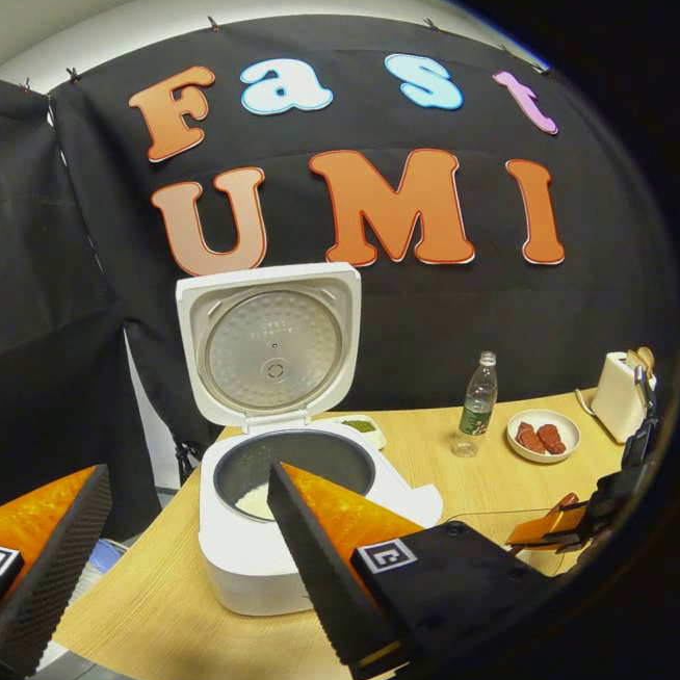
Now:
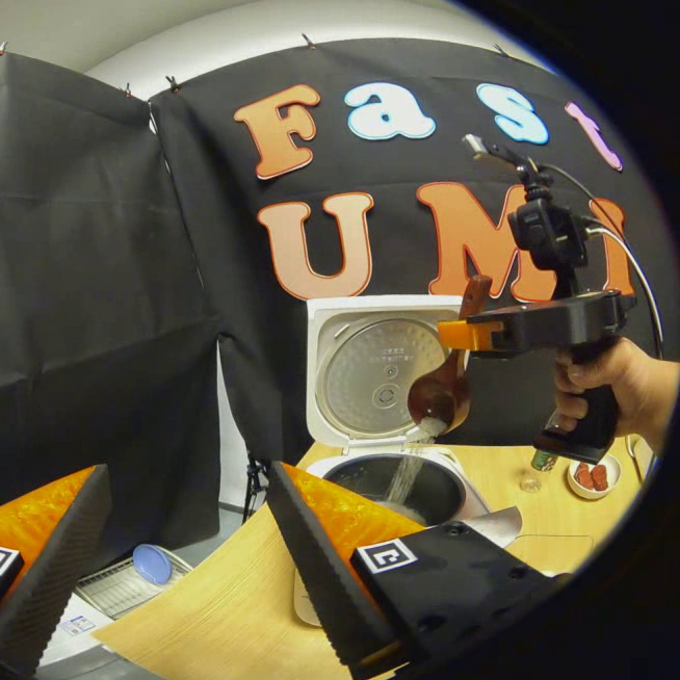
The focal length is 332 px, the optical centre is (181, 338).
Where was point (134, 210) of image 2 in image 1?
[25, 205]
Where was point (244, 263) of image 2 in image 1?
[144, 247]
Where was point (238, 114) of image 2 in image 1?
[132, 100]
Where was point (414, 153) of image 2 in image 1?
[309, 125]
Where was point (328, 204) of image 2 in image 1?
[219, 181]
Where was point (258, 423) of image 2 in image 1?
[176, 406]
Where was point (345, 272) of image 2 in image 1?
[240, 248]
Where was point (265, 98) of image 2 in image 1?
[160, 82]
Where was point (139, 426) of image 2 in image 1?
[52, 422]
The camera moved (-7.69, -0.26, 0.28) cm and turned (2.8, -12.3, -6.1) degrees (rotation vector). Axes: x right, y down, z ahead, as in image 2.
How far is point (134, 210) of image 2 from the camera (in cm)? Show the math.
In image 1: (25, 205)
Lens distortion: too large to triangulate
Depth by eye ≈ 85.3 cm
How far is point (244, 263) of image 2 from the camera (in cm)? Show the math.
In image 1: (144, 247)
Lens distortion: too large to triangulate
Depth by eye ≈ 99.4 cm
